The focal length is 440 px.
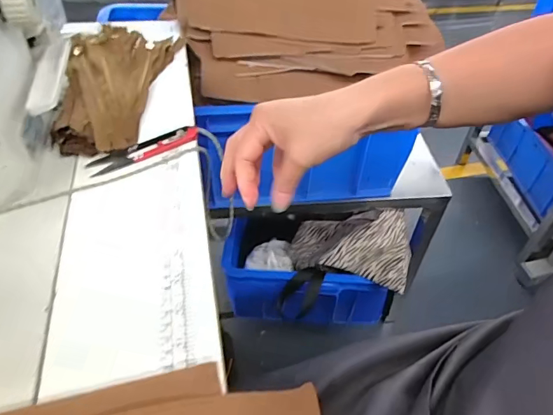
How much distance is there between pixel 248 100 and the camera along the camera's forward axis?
2.115ft

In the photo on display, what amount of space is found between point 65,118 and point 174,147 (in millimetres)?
106

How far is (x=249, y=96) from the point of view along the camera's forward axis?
646mm

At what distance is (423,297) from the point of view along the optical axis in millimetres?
1328

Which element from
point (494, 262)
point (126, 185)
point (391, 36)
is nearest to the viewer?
point (126, 185)

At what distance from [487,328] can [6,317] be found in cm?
40.7

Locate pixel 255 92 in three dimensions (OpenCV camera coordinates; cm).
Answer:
(-3.0, -17.2, 64.5)

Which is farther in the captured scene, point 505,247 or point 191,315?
point 505,247

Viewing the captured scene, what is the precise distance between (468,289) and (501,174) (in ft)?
1.280

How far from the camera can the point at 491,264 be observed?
1320 mm

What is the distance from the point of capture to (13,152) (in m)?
0.363

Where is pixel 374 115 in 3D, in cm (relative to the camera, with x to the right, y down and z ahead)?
(8.1, -7.6, 35.1)

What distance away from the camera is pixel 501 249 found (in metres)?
1.324

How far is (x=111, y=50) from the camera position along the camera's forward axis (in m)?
0.515

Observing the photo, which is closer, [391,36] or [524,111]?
[524,111]

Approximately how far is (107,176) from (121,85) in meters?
0.128

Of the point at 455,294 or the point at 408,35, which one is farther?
the point at 455,294

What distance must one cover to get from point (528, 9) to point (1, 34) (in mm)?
2750

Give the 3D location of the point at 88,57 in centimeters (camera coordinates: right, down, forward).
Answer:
(-21.1, -17.1, 50.5)

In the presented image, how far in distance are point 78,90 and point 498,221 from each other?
128.2 centimetres

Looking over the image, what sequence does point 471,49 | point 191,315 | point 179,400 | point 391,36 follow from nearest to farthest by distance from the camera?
point 179,400
point 191,315
point 471,49
point 391,36

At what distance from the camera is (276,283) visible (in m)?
0.837

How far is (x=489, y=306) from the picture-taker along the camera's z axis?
50.64 inches
